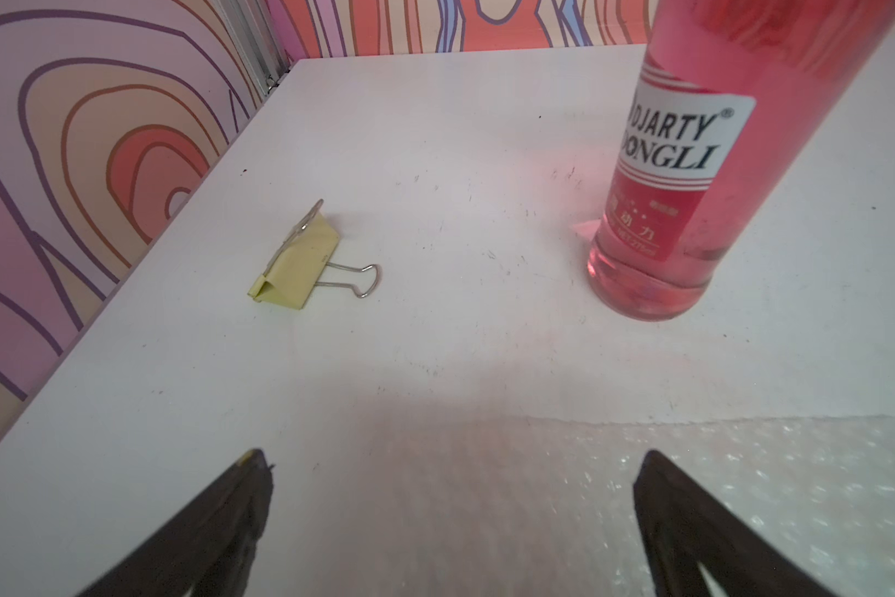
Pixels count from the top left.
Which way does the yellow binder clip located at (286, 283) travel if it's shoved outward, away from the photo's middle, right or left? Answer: left
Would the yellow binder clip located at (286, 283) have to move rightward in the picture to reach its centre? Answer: yes
